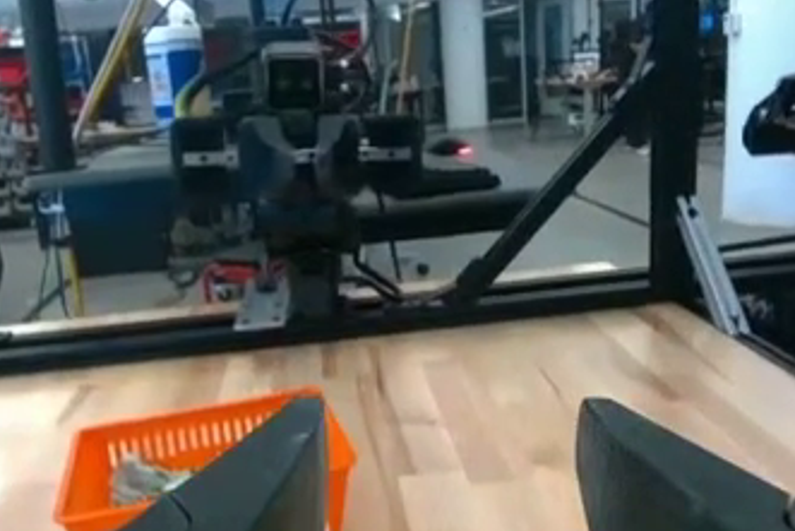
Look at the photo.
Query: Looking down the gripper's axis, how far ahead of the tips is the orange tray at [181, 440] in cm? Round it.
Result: 33
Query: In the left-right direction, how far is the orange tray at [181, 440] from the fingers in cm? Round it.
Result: left: 14
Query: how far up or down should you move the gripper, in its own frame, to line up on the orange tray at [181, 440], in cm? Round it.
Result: down: 20
